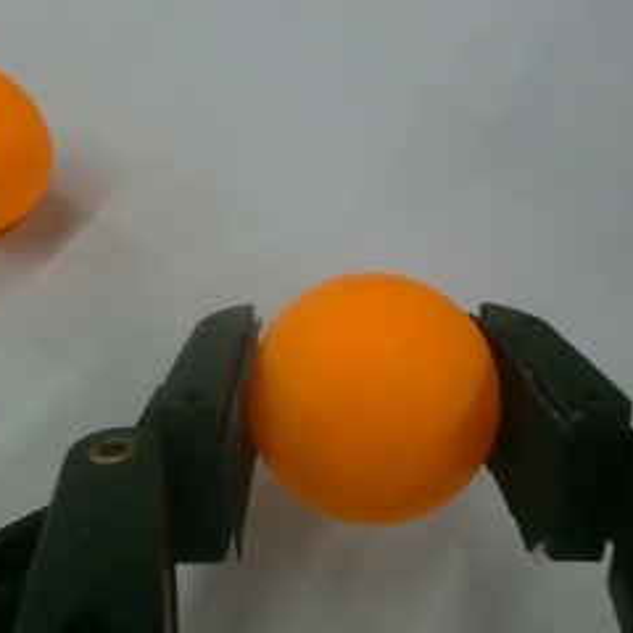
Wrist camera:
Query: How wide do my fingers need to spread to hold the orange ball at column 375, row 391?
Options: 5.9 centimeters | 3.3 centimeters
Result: 3.3 centimeters
